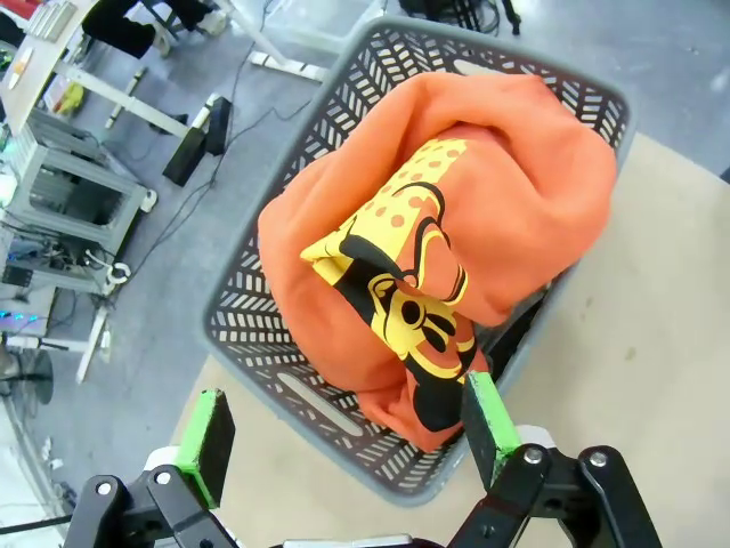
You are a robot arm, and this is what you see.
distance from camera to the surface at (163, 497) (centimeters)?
approx. 8.3 centimeters
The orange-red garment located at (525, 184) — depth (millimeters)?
approx. 191 millimeters
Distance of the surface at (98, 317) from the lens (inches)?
approx. 74.6 inches
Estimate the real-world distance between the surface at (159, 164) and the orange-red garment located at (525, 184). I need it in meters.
approx. 2.157 meters
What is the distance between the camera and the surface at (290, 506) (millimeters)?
approx. 399 millimeters
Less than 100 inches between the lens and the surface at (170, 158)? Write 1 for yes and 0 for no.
1
